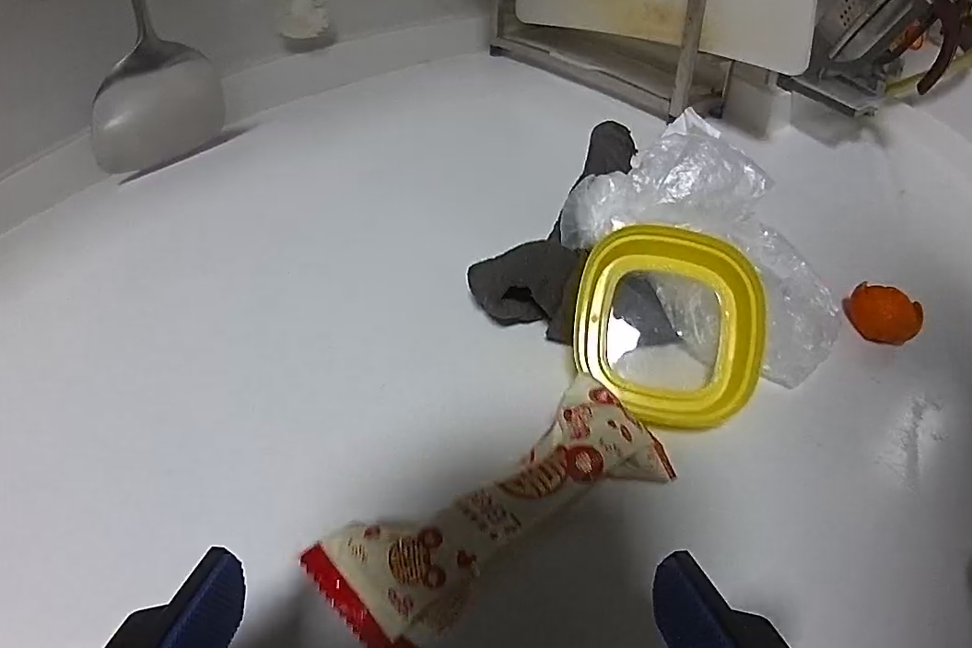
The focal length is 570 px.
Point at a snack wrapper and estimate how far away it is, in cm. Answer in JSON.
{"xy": [401, 582], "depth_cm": 13.5}
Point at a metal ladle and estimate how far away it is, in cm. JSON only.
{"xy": [160, 103], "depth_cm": 28.7}
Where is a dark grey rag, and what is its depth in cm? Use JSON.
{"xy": [529, 282], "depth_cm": 21.2}
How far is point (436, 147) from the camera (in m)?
0.342
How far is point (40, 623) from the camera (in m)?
0.146
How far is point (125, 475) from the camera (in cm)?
18.6
